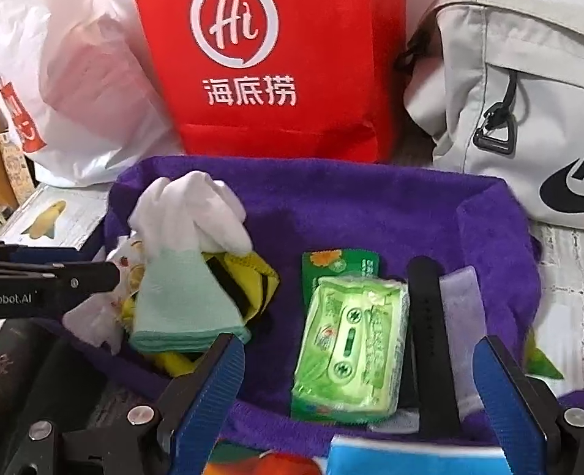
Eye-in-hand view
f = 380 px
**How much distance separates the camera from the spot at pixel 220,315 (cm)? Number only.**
22.4

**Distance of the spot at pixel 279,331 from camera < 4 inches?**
no

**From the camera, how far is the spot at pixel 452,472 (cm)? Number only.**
11.7

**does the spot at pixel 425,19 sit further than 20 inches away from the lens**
no

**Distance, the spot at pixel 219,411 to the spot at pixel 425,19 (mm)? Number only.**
312

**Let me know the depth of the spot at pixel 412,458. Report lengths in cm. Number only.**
12.5

